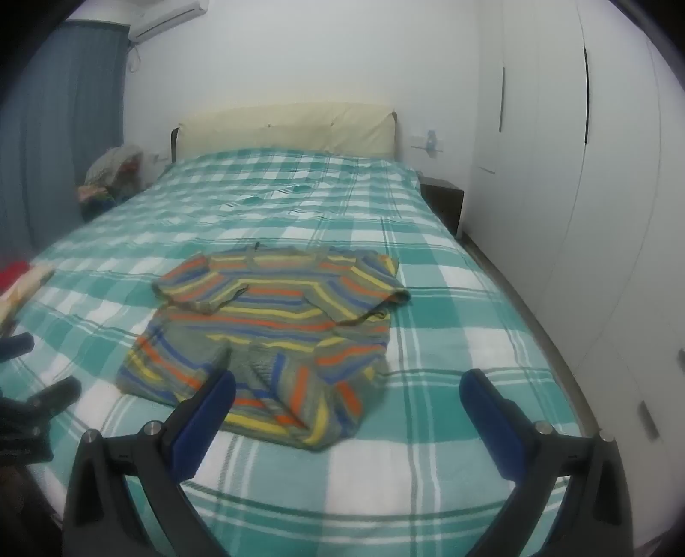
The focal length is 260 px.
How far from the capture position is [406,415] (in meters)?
0.240

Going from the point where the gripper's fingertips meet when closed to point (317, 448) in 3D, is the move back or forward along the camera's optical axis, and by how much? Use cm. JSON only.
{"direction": "forward", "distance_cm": 7.7}

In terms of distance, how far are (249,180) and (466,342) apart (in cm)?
134.2

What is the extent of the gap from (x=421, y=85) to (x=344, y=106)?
1.934ft

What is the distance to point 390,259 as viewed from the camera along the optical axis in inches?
19.05

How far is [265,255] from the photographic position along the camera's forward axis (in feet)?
1.649

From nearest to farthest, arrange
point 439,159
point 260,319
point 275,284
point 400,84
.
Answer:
point 260,319
point 275,284
point 400,84
point 439,159

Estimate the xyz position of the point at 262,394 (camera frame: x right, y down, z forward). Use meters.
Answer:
(-0.081, 0.096, 0.227)

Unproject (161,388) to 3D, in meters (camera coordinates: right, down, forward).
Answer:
(-0.214, 0.109, 0.231)

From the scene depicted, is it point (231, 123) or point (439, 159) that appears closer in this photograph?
point (231, 123)

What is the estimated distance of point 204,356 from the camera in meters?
0.271

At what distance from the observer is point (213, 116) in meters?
1.383

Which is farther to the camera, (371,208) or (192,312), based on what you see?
(371,208)

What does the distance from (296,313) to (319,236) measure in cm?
27.6

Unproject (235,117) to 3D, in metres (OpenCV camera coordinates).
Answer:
(-0.774, -1.217, 1.386)

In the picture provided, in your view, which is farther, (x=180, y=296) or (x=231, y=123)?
(x=231, y=123)

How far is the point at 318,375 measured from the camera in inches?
10.46

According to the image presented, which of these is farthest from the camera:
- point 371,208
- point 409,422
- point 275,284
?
point 371,208

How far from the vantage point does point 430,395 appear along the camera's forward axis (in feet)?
0.849

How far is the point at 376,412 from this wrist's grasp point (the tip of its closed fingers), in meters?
0.142

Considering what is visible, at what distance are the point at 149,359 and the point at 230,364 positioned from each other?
0.414 ft

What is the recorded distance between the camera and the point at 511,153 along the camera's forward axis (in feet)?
3.695

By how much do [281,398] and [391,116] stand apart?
5.760 ft

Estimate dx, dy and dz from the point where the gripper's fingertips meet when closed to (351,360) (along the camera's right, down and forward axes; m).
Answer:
(0.004, 0.034, 0.143)

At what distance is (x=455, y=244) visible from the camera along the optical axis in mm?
597

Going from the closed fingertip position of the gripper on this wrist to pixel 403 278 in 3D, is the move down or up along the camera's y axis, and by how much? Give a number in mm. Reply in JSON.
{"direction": "up", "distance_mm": 64}

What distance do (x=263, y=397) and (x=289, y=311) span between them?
0.166 metres
